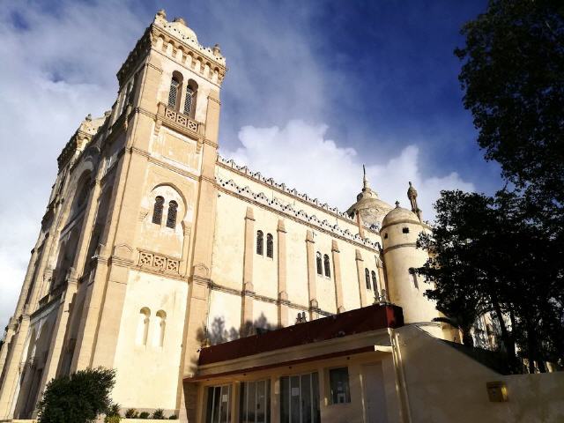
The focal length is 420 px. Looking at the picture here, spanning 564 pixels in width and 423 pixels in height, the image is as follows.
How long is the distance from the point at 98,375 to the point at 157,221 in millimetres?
8134

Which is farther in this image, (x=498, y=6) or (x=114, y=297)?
(x=114, y=297)

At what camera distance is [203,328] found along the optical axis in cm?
1961

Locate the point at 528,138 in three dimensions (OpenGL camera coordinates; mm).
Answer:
(7759, 2290, -13156)

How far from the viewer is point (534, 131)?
511 inches

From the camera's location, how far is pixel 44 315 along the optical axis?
23672 millimetres

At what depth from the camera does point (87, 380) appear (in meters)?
14.4

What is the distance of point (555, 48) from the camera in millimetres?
12492

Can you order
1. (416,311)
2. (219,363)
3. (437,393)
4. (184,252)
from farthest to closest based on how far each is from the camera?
(416,311) > (184,252) > (219,363) > (437,393)

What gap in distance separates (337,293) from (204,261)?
10961 millimetres

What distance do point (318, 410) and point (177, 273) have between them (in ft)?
31.2

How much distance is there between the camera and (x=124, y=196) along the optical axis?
2003cm

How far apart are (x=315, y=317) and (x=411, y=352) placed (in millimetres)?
12983

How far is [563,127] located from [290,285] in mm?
16980

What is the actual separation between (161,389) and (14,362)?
11787 mm

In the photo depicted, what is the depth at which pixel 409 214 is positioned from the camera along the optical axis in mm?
32312

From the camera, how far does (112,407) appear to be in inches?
619

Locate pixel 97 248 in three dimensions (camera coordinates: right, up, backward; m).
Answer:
(-8.48, -1.68, -19.19)

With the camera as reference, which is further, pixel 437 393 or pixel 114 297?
pixel 114 297

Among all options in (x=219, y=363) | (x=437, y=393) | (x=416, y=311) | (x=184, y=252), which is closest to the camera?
(x=437, y=393)

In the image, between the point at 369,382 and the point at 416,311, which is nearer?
the point at 369,382

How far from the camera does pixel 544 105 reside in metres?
12.7

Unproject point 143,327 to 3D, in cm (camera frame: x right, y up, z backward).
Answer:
(-613, -512, -1844)
